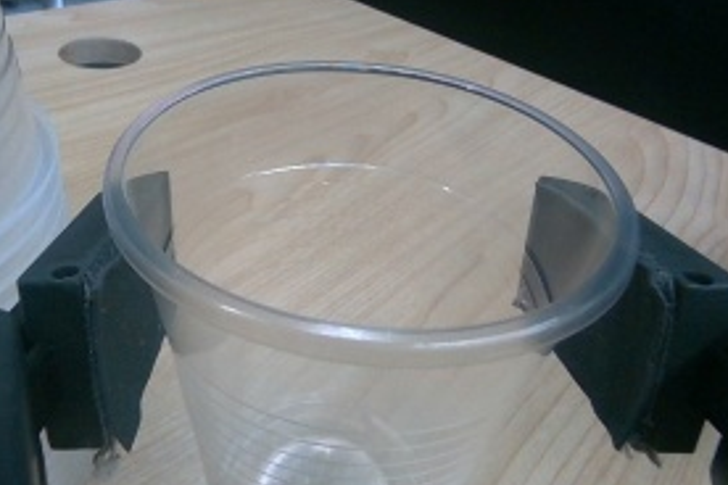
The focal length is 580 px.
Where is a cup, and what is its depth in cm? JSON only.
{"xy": [373, 159], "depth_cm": 13.7}
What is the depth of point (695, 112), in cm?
98.7
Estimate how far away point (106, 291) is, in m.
0.073
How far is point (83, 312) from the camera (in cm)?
7.0
